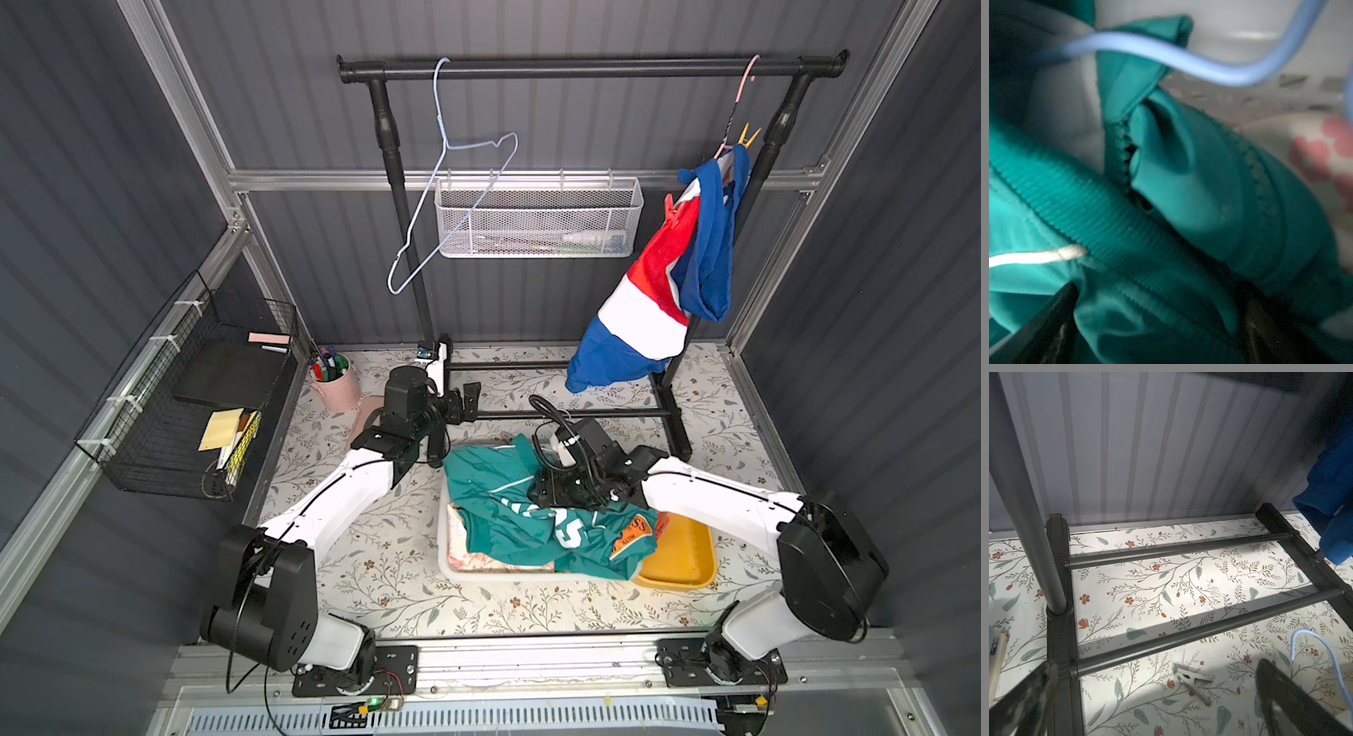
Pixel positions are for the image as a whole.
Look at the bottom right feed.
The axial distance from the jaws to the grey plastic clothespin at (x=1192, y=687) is 12 cm.
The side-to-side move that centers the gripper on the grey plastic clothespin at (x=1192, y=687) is 5 cm right.
